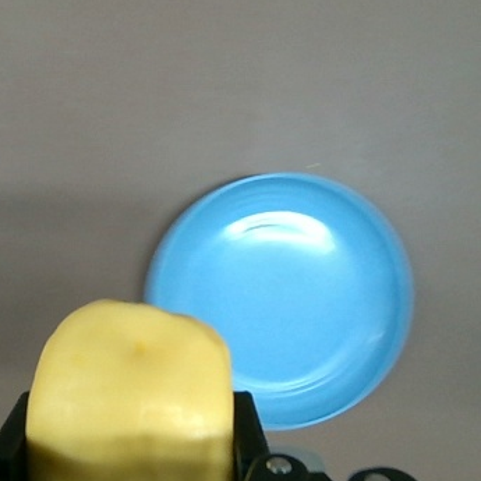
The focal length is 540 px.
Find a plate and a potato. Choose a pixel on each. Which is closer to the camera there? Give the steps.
Plate: at (307, 303), depth: about 42.2 cm
Potato: at (128, 418), depth: about 12.6 cm
Compare the depths: 12.6 < 42.2
Closer to the camera: potato
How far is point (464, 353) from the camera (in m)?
0.43
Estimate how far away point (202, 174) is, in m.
0.42
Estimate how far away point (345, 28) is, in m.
0.42
